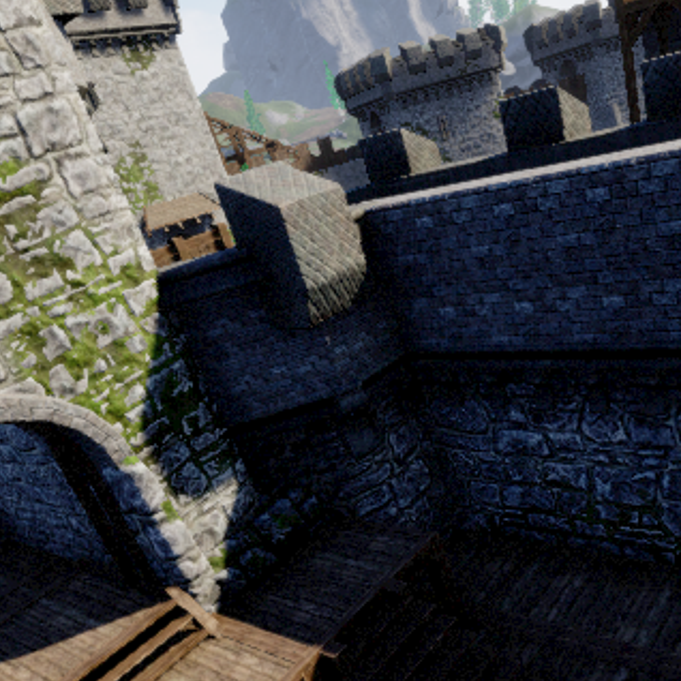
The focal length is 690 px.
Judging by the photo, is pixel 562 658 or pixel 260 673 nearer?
pixel 260 673

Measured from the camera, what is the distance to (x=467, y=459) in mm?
13479

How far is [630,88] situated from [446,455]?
18.6 metres

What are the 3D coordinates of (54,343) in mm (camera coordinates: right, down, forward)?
(-3636, 144, 9971)

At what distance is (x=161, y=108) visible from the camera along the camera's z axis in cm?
4858

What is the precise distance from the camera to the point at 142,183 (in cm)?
4729

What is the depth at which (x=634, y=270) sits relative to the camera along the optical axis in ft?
30.1

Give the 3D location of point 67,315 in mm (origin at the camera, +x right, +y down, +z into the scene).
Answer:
(-3503, -222, 10116)

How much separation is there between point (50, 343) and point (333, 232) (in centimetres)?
417

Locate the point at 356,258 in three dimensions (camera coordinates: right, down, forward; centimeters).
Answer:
(34, -123, 1130)

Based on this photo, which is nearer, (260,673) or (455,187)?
(260,673)

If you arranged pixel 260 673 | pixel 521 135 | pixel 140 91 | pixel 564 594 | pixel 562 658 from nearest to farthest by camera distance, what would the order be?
1. pixel 260 673
2. pixel 562 658
3. pixel 564 594
4. pixel 521 135
5. pixel 140 91

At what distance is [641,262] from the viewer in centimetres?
908

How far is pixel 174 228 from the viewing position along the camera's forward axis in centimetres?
4946

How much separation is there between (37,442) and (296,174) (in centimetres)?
626

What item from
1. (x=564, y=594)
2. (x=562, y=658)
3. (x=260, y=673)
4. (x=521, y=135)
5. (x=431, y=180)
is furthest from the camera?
(x=431, y=180)

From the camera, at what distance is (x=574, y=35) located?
6355 centimetres

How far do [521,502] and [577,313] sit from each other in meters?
4.61

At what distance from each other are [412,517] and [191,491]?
4582 millimetres

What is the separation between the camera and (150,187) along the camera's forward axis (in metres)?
47.7

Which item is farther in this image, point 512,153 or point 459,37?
point 459,37

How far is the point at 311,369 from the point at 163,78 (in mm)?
41802

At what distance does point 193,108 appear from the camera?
50.1 metres
